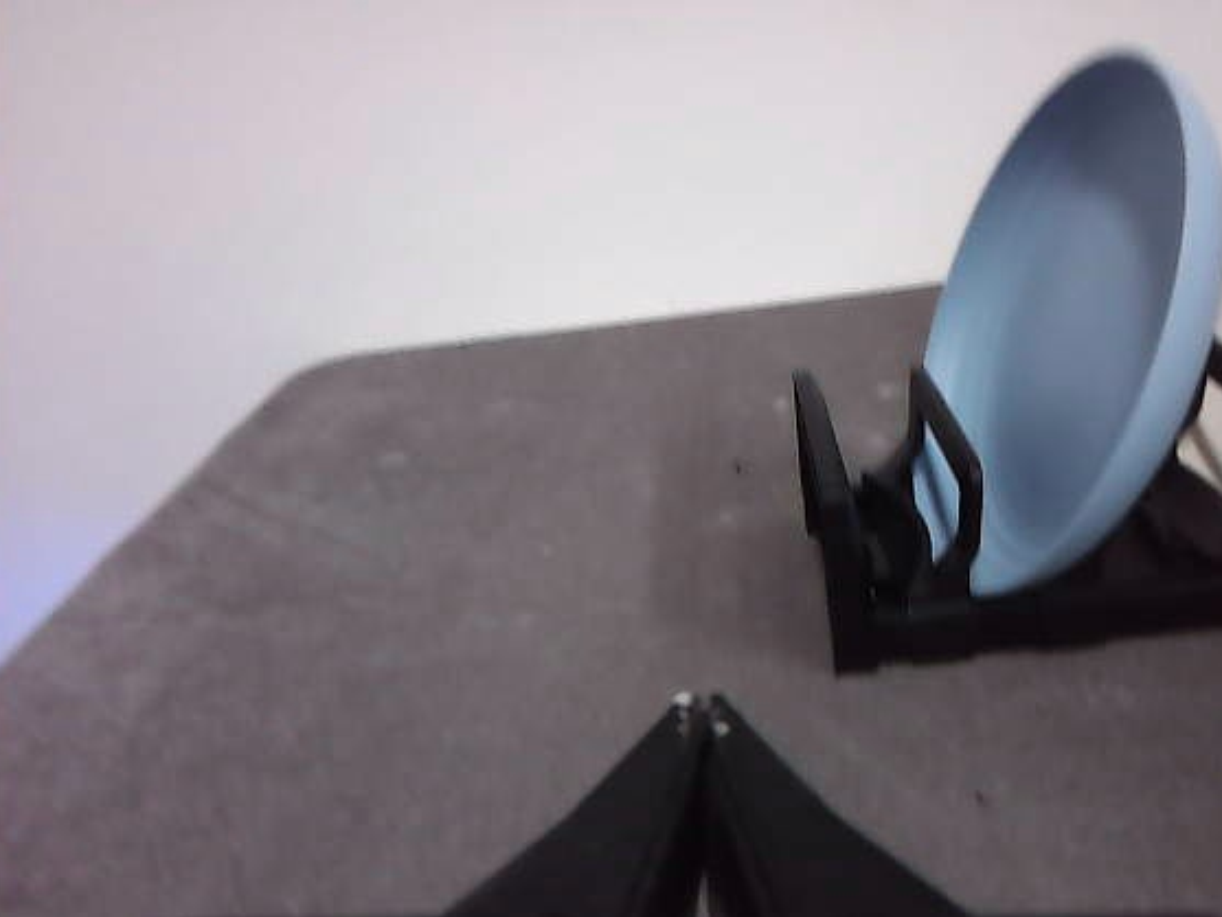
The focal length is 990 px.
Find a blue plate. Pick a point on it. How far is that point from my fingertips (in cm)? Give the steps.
Where the fingertips would meet: at (699, 729), depth ≈ 13.3 cm
Blue plate: at (1076, 308), depth ≈ 38.6 cm
Ahead = object depth - fingertip depth = 38.6 - 13.3 = 25.3 cm
Right of the fingertips ≈ 14.5 cm
Down from the fingertips ≈ -11.2 cm
Distance = √(ahead² + right² + down²) = √(25.3² + 14.5² + (-11.2)²) = 31.2 cm
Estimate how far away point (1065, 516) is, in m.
0.333
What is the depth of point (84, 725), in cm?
41.0
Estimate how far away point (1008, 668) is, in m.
0.370
